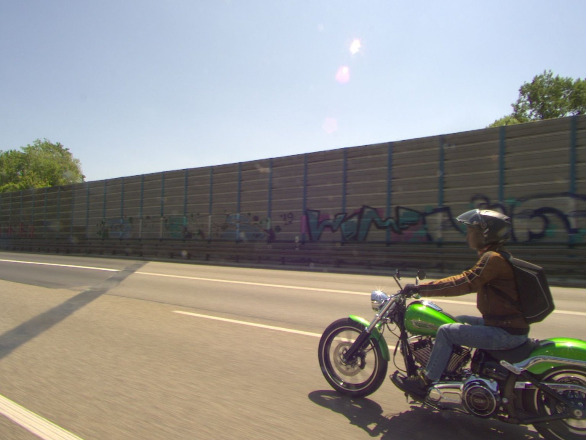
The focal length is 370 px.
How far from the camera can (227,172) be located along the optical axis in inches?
790

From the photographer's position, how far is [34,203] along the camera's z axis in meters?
31.5

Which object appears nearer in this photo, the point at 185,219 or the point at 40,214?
the point at 185,219

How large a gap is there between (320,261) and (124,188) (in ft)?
50.3

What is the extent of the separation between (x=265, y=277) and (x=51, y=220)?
25.3 m

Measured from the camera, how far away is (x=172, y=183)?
73.5 ft

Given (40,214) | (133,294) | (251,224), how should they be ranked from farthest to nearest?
1. (40,214)
2. (251,224)
3. (133,294)

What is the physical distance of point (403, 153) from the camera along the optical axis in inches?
585

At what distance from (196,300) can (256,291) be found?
1632 millimetres

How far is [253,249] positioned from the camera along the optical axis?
664 inches

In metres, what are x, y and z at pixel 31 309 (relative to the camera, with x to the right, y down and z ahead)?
(-4.98, 1.63, 7.18)

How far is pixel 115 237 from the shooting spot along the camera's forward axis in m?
25.2

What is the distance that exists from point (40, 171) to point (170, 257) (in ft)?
104

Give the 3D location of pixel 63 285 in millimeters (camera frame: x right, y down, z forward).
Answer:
(-6213, 1715, 10192)

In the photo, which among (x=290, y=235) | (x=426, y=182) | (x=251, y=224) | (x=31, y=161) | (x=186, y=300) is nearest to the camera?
(x=186, y=300)

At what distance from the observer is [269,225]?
1831cm

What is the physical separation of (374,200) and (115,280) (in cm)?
995

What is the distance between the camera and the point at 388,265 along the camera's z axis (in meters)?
14.6

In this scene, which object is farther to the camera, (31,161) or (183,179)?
(31,161)

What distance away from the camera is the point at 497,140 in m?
13.0

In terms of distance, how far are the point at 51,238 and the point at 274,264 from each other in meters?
22.7

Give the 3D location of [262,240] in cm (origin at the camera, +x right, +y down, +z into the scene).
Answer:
(-147, 96, 1834)

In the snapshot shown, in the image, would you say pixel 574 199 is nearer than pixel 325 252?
Yes
